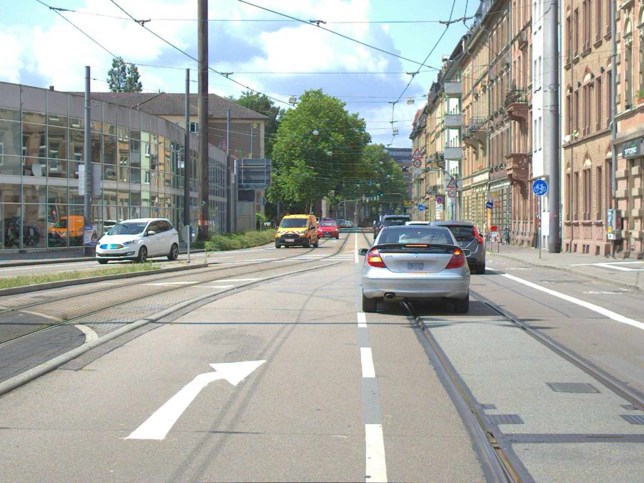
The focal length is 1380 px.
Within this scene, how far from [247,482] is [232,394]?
155 inches

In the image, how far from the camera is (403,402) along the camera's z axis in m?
11.9

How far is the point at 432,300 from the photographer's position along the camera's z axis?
20.9 m

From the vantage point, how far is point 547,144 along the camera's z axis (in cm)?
6529

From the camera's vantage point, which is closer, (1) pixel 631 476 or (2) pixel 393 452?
(1) pixel 631 476

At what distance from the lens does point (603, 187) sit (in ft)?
177

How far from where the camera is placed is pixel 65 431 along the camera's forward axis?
9848mm

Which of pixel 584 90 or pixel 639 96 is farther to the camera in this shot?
pixel 584 90

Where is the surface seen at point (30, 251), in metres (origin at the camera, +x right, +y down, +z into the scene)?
(-12.37, 0.43, 58.39)

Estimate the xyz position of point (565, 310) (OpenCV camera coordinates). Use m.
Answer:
(4.20, 1.19, 23.87)

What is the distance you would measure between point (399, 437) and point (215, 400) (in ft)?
7.38

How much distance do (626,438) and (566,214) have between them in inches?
1900

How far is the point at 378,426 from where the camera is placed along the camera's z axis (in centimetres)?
1042

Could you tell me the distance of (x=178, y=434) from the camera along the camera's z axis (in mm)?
9861

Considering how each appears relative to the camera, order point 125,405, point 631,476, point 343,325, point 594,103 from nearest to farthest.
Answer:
point 631,476 → point 125,405 → point 343,325 → point 594,103

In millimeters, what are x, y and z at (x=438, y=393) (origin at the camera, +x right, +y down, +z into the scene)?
(1069, 1374, 12632)

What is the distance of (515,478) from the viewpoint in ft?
28.4

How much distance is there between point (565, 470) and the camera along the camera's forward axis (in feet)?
28.5

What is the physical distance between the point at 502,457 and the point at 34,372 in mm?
5966

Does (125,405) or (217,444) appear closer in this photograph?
(217,444)

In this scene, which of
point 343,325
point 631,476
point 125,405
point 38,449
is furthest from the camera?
point 343,325

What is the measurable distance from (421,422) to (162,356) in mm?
5113

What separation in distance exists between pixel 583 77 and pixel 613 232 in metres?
9.67
